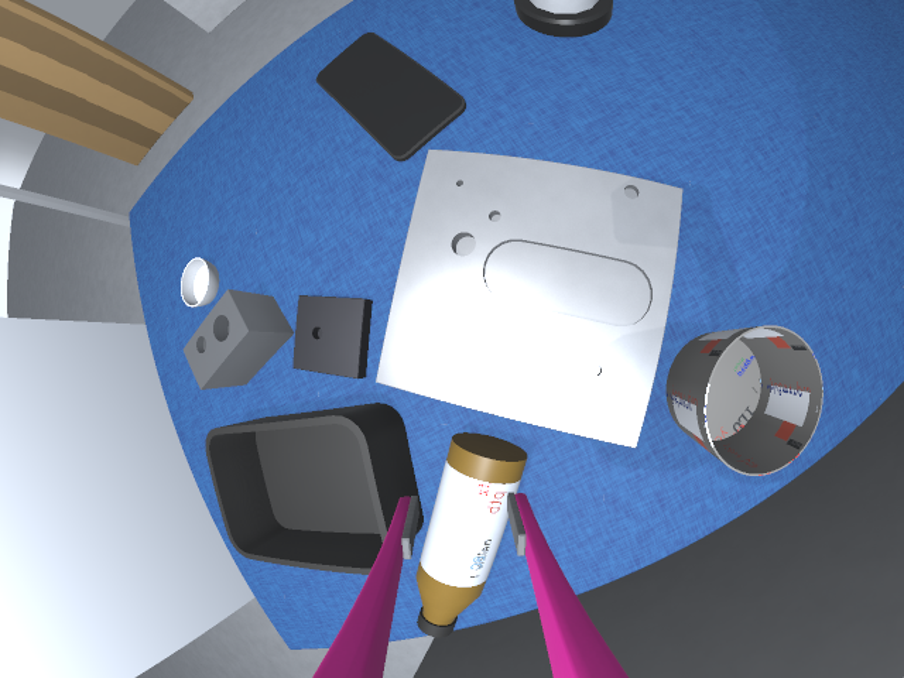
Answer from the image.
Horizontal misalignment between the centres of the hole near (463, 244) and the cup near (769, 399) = 20 cm
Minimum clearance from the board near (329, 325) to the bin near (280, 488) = 2 cm
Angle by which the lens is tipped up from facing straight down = 15 deg
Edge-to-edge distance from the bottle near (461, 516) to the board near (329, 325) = 9 cm
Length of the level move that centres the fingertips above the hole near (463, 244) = 13 cm
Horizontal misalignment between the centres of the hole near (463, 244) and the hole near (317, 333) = 13 cm
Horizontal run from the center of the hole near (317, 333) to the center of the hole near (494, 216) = 16 cm
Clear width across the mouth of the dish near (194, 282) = 5 cm
